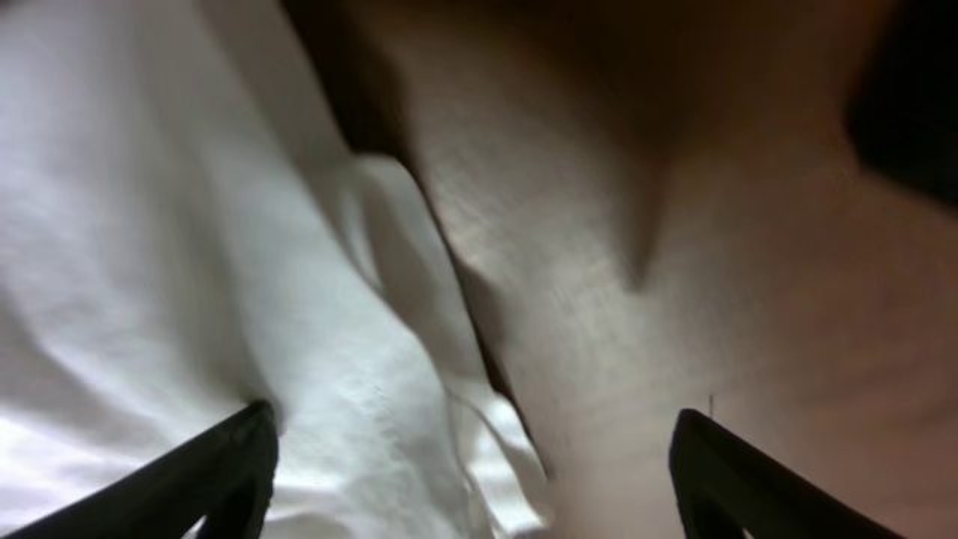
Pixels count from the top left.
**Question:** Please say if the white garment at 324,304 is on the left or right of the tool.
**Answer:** Left.

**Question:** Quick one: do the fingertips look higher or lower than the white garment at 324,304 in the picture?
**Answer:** Lower.

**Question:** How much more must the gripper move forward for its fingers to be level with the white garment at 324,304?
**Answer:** Approximately 0.8 in.

